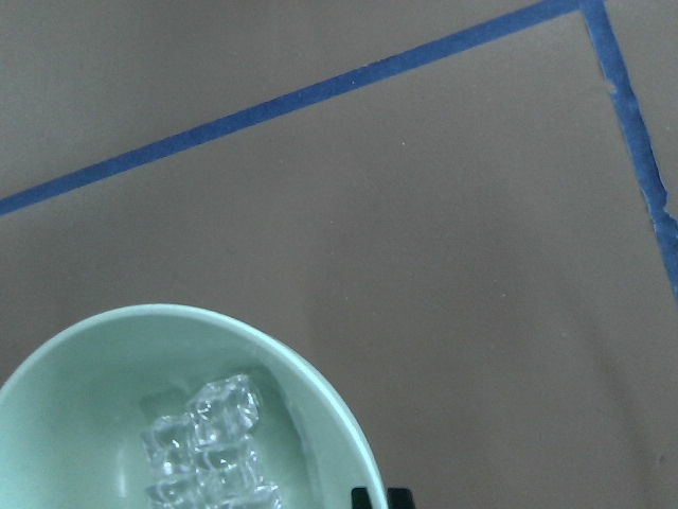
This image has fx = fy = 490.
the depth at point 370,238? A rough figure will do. around 0.24 m
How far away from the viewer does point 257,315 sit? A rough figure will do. around 0.26 m
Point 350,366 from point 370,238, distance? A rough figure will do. around 0.06 m
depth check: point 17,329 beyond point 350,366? yes
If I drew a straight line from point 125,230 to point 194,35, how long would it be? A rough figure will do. around 0.12 m
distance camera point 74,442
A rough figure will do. around 0.20 m
